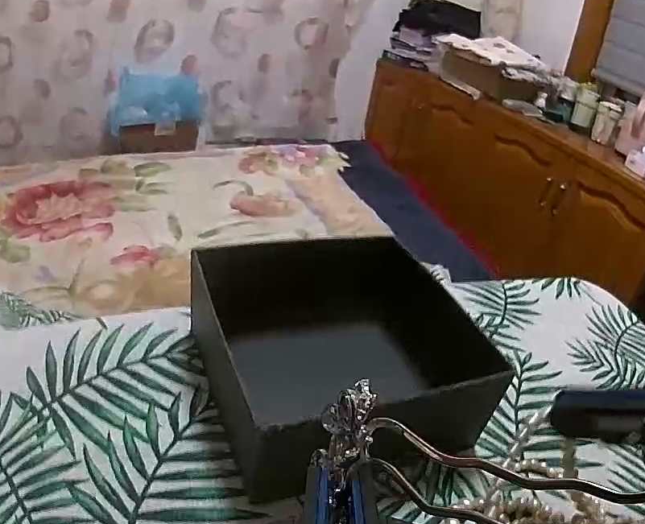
depth check: the silver three-pronged metal hair comb at 510,504 vs the spot at pixel 204,180, which is farther
spot at pixel 204,180
How far from the silver three-pronged metal hair comb at 510,504 is the spot at pixel 322,150, in m? Number only.
1.35
Looking at this photo, what's the depth of the spot at pixel 207,53, in m? Number only.
1.89
Under 2 m from the camera, the spot at pixel 427,245?
yes
